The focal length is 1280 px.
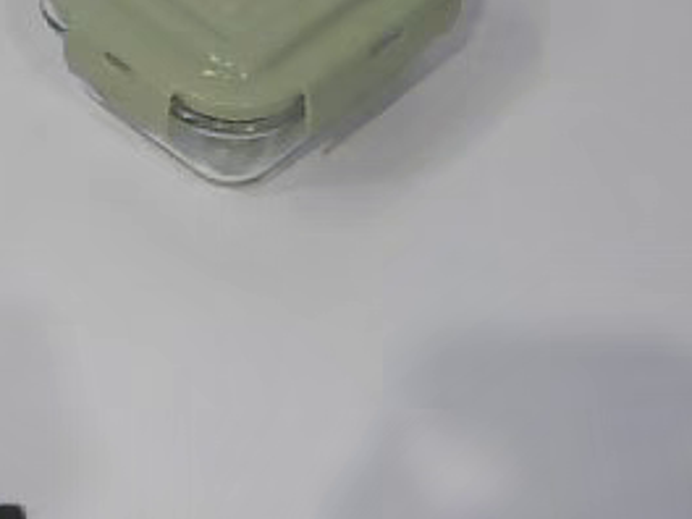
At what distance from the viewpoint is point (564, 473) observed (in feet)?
1.286

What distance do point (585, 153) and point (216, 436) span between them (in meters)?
0.183

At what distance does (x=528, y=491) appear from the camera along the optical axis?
38.6 centimetres

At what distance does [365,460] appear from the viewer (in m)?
0.388

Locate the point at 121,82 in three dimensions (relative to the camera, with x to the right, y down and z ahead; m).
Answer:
(-0.072, -0.057, 0.421)

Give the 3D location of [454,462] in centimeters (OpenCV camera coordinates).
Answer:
(3.3, 6.2, 39.1)

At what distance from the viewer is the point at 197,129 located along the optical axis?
0.412 metres

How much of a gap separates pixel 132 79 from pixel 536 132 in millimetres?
155

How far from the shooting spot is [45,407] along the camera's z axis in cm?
39.0

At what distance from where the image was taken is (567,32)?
52.0cm

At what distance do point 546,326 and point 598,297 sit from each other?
0.077ft

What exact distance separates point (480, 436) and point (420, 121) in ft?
0.446

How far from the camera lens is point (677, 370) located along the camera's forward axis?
42.0cm

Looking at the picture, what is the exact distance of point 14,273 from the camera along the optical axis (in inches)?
16.52

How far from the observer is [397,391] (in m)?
0.405

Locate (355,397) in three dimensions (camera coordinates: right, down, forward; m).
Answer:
(0.003, 0.043, 0.402)

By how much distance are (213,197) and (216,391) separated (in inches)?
3.14

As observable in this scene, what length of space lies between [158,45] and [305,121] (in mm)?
52
